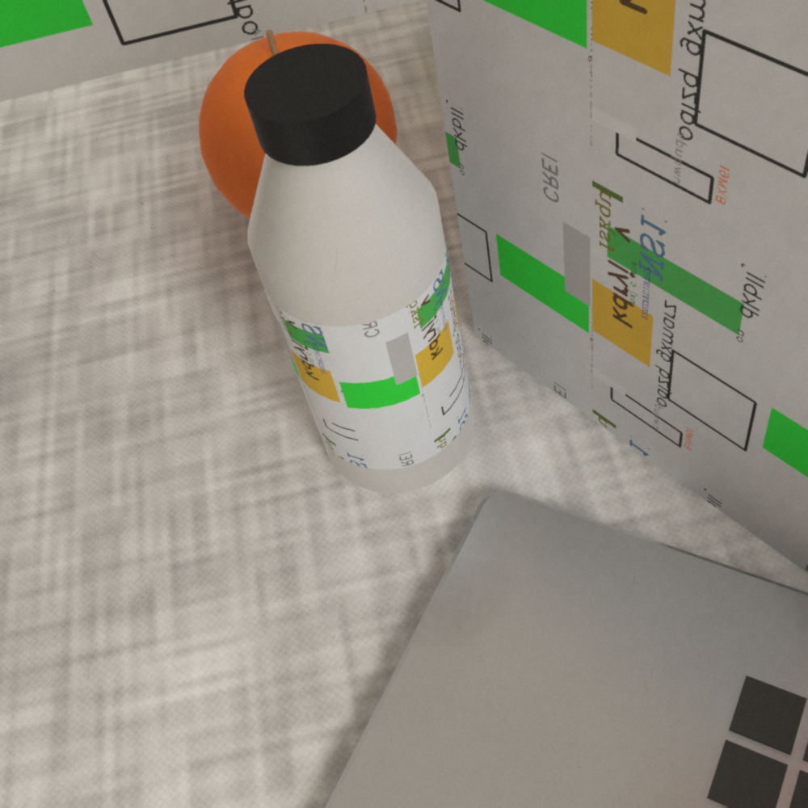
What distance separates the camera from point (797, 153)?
0.664ft

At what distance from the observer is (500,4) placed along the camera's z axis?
24.4cm

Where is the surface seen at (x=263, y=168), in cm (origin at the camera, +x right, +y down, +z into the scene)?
(-3.6, -6.1, 26.0)

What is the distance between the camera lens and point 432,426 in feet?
1.042

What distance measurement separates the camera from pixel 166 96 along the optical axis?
0.496 meters

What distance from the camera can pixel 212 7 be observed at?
2.730ft

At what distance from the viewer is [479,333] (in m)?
0.371

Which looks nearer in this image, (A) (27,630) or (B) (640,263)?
(B) (640,263)

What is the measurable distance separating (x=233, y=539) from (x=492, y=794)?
0.404ft

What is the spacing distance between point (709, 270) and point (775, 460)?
6.3 cm

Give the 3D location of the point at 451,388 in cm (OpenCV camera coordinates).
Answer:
(1.5, -0.5, 31.4)

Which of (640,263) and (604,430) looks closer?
(640,263)

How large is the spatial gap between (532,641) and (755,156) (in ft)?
0.486

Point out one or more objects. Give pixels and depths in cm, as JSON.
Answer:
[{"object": "bottle", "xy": [356, 273], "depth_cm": 25.8}]

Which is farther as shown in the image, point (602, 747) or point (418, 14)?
point (418, 14)

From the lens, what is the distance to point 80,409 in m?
0.384

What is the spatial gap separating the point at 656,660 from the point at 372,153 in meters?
0.158

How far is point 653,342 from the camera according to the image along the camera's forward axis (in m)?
0.286
